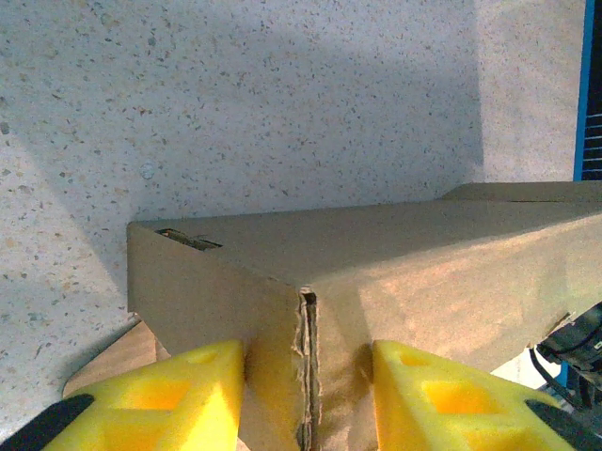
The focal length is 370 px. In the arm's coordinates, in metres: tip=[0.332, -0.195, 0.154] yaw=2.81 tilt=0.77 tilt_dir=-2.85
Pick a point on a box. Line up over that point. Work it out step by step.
Box: at (465, 277)
Where the gripper would land: (305, 359)
Gap right in the image ≈ 0.057 m
Gap up in the image ≈ 0.015 m
Image right, in the arm's axes = (cos(yaw), sin(yaw)) = (cos(2.81), sin(2.81)) = (-0.946, 0.326)
Image up, in the arm's axes = (-sin(yaw), cos(yaw)) = (-0.326, -0.946)
Move = gap right × image right + gap up × image up = 0.057 × (-0.946, 0.326) + 0.015 × (-0.326, -0.946) = (-0.059, 0.004) m
Goal = tip + move = (0.332, -0.195) + (-0.059, 0.004) = (0.273, -0.191) m
Length of the move = √((-0.059)² + 0.004²) = 0.059 m
Lined up already (within 0.02 m)? 0.059 ≥ 0.02, so no
